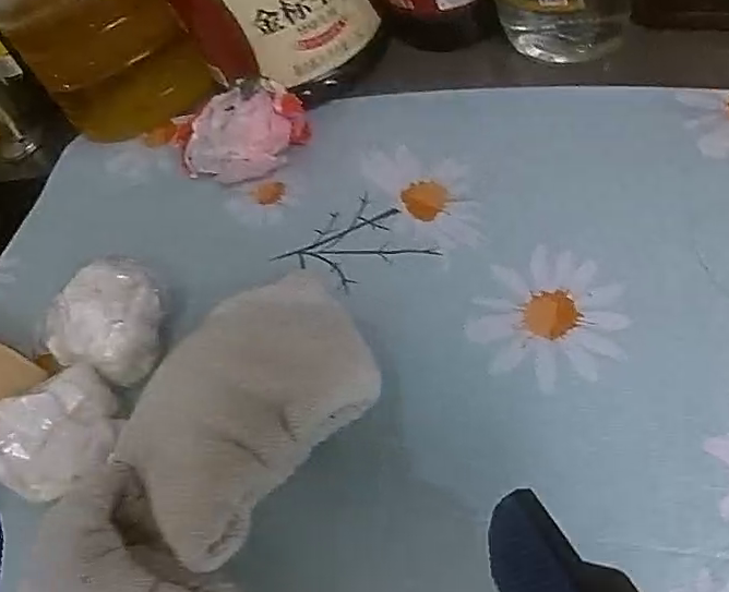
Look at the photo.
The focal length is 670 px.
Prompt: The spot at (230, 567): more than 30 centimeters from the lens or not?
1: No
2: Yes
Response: 1

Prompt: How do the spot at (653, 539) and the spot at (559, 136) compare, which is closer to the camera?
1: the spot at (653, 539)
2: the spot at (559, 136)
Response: 1

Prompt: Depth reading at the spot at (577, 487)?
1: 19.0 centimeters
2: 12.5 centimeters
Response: 1

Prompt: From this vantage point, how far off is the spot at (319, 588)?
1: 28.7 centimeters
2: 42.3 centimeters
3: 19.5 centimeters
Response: 3

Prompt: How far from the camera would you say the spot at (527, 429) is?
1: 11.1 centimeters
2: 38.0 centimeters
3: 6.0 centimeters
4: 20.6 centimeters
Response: 4

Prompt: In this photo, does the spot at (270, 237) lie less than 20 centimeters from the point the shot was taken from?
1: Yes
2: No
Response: 2

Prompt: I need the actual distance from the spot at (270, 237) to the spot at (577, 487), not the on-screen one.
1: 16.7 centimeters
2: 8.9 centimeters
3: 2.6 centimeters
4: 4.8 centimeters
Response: 1

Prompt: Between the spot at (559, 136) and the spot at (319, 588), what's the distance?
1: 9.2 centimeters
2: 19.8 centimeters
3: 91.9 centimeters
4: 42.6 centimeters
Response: 2

